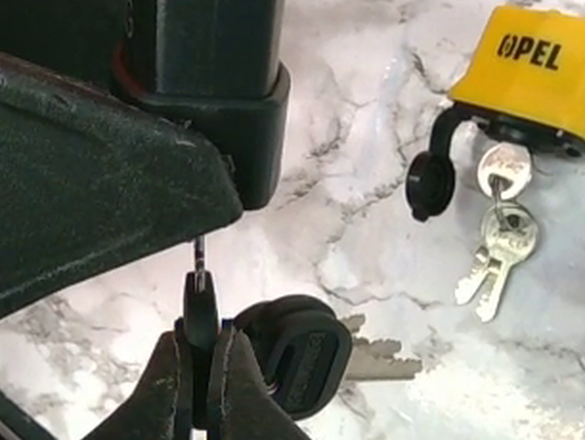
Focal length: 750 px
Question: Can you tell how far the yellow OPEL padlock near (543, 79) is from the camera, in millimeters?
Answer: Approx. 231 mm

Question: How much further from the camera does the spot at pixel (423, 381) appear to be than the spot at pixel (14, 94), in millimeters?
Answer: Approx. 189 mm

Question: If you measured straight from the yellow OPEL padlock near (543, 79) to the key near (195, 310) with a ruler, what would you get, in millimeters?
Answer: Approx. 144 mm

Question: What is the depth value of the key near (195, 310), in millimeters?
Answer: Approx. 138 mm

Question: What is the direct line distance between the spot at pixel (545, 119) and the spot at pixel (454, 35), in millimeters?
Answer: Approx. 69 mm

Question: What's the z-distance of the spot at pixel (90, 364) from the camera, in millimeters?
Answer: Approx. 410 mm

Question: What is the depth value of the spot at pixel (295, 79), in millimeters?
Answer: Approx. 330 mm

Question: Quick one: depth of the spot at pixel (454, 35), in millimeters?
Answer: Approx. 283 mm

